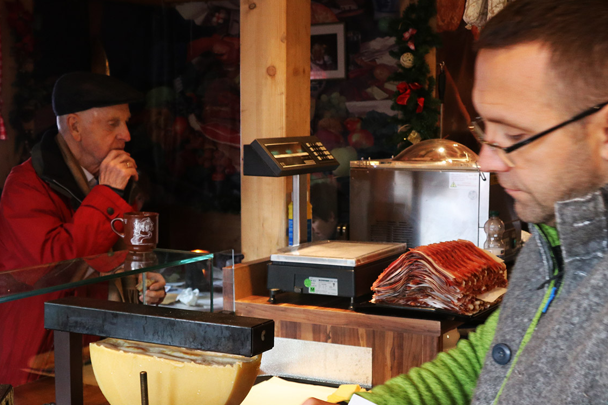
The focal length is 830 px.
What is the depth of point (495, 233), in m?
3.795
